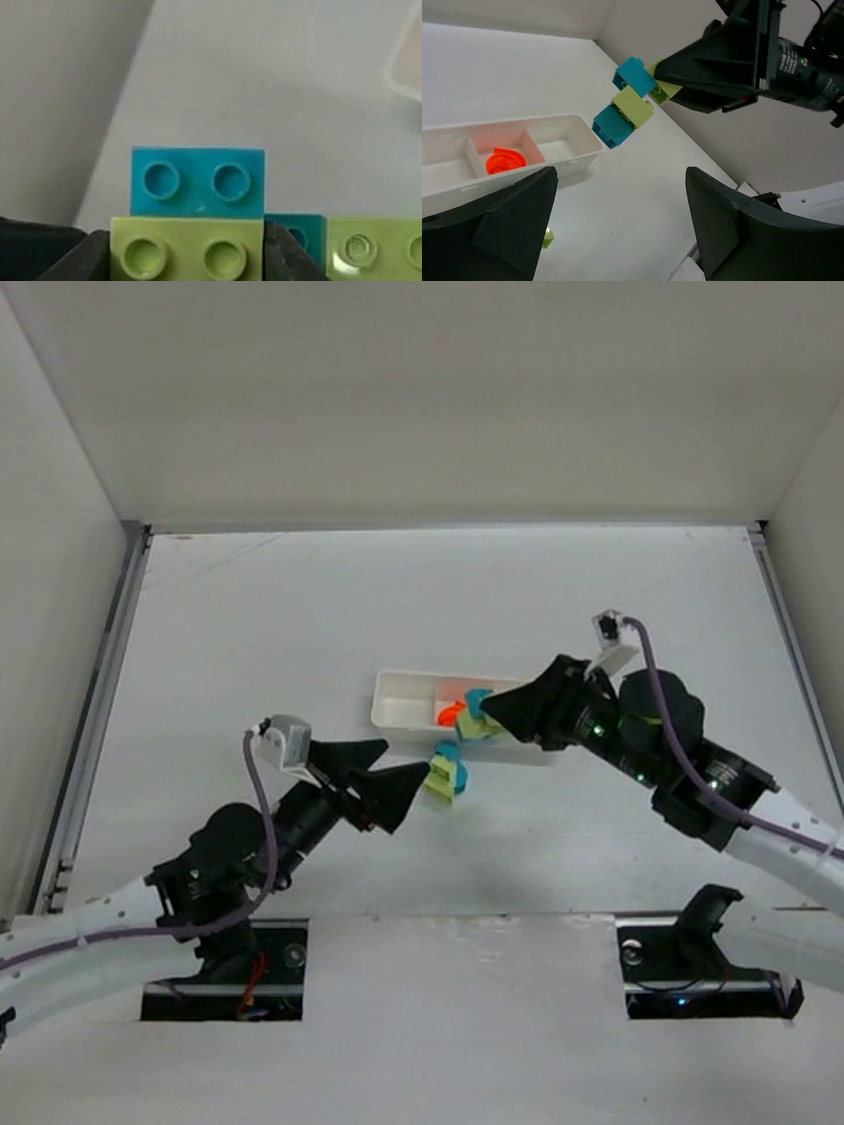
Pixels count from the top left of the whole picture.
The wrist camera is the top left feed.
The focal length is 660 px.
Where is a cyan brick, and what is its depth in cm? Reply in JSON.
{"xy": [200, 177], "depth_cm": 15.8}
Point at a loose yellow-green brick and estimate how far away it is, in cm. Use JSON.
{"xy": [416, 280], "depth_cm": 17.4}
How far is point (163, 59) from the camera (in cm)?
70.2
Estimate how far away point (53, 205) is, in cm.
84.0
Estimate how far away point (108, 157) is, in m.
0.74
